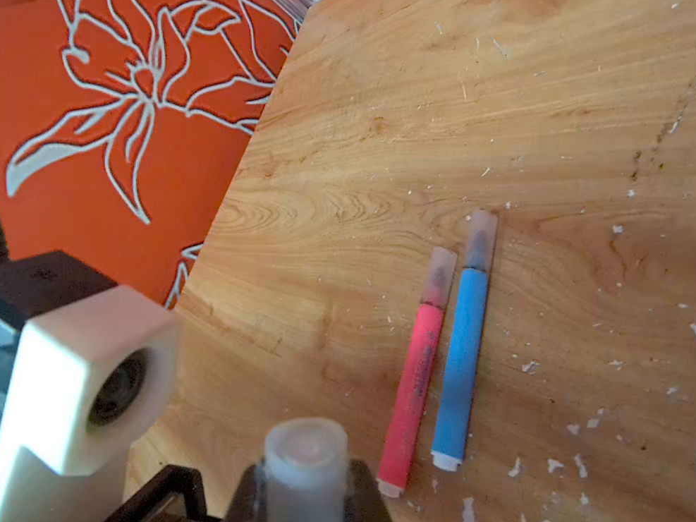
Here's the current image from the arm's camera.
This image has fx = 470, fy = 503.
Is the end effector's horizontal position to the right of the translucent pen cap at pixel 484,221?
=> No.
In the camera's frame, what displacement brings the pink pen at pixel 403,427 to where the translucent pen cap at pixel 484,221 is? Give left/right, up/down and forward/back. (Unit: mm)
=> 52 mm right, 107 mm up, 19 mm forward.
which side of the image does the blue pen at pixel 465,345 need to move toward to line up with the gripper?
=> Left.
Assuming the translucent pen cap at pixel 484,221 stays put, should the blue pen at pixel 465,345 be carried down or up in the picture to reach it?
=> Up.
